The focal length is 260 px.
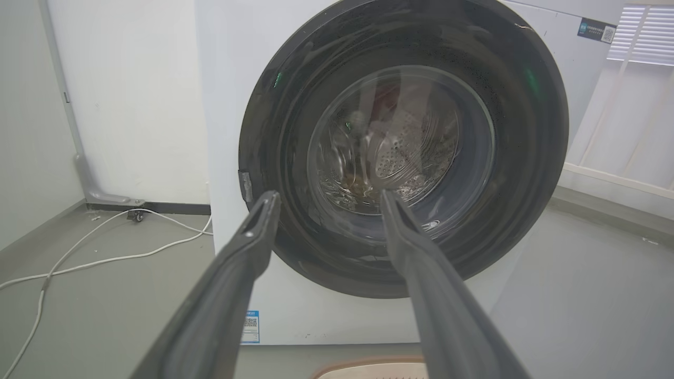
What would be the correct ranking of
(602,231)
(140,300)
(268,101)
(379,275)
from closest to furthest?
(268,101) < (379,275) < (140,300) < (602,231)

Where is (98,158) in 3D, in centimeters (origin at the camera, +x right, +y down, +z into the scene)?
(-95.0, -8.7, 99.8)

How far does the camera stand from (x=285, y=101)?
1.131ft

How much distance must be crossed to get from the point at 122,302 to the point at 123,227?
0.444 metres

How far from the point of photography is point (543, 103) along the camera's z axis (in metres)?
0.347

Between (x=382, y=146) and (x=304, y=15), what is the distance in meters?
0.229

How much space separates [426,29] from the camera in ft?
1.038

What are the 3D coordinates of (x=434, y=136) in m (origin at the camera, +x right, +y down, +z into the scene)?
(0.166, -0.075, 0.440)

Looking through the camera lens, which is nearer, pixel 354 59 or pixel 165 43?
pixel 354 59

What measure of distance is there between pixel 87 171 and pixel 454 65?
1353 mm

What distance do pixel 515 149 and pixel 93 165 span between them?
139.9 cm

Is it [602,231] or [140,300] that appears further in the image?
[602,231]

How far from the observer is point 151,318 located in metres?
0.677

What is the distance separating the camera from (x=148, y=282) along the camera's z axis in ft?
2.585

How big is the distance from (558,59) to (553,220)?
1134 millimetres

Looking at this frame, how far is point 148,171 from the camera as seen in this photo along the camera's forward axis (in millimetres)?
1040

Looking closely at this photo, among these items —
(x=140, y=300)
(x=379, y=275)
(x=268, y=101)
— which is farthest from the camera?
(x=140, y=300)

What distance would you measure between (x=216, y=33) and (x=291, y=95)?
0.117m

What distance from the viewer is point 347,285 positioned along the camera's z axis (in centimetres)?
48.1

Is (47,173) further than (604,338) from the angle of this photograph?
Yes

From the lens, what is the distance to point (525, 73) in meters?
0.335

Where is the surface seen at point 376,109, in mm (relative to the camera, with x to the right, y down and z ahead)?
(63, -114, 414)

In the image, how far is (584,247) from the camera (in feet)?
3.241
